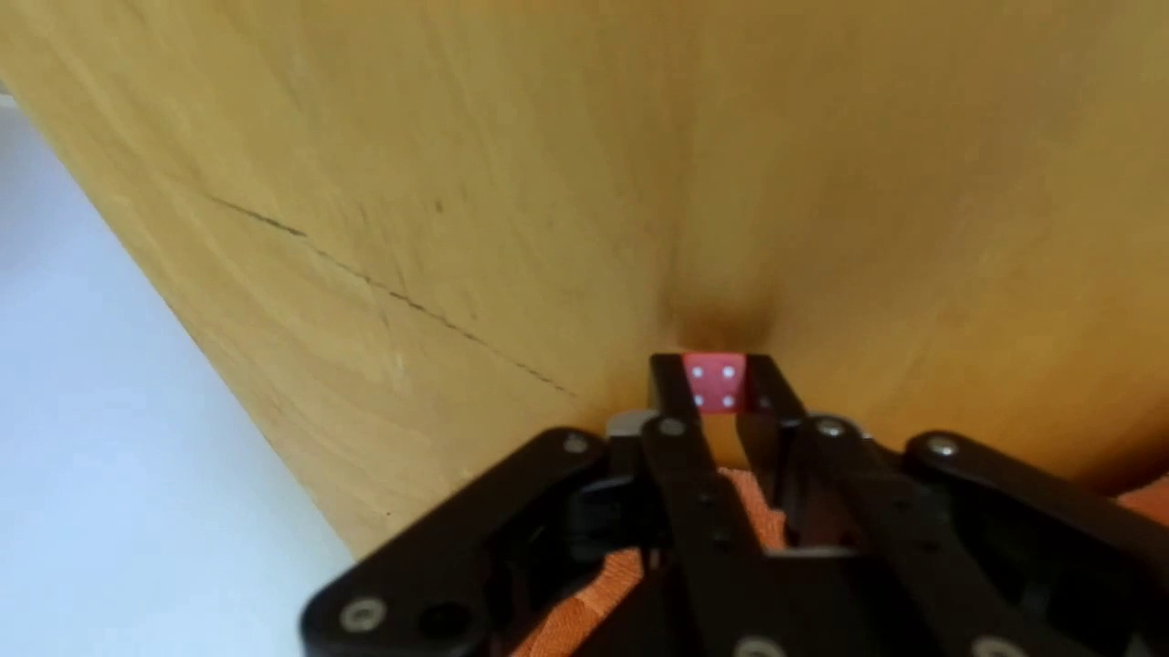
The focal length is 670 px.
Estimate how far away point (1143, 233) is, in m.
0.13
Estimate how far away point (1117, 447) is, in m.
0.18
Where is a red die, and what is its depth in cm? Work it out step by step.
Position in the image: (713, 385)
Edge pixels: (714, 352), (714, 413)
Size in pixels = 413 - 352 = 61 px
True size ≈ 1.5 cm
Distance = focal length * true size / size in pixels = 670 * 1.5 / 61 = 16.5 cm
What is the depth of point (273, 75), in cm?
13.1
